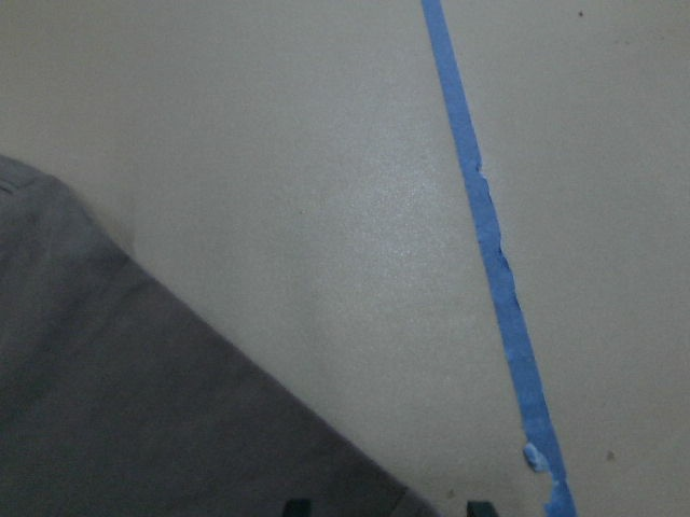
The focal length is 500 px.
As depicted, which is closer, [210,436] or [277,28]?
[210,436]

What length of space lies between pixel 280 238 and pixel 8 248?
110 millimetres

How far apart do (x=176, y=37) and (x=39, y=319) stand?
0.508 ft

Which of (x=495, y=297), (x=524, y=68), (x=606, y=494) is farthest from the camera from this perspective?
(x=524, y=68)

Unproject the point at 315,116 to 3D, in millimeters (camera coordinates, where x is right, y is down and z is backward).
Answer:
(-14, -65, -232)

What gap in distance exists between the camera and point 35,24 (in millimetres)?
261

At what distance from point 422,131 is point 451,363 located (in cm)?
10.6

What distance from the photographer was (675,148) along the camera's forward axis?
0.728ft

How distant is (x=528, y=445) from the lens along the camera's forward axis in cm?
16.7

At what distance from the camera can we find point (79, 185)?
0.22m

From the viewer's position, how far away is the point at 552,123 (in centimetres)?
22.8

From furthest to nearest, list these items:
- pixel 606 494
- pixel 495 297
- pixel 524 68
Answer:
pixel 524 68
pixel 495 297
pixel 606 494

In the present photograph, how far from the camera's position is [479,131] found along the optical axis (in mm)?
227

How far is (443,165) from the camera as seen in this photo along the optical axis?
219mm

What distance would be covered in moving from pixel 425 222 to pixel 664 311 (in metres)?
0.10

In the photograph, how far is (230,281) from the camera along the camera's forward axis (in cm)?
19.5

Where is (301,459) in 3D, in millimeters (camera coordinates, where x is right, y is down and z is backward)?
(-15, 68, -166)

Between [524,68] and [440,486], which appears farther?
[524,68]

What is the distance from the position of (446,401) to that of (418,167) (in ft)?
0.33

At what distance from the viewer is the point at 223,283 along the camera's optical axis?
195mm

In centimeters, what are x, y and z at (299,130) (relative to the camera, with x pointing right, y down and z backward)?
(-2.2, -5.8, -22.8)

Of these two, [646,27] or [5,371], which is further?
[646,27]

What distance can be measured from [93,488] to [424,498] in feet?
0.35
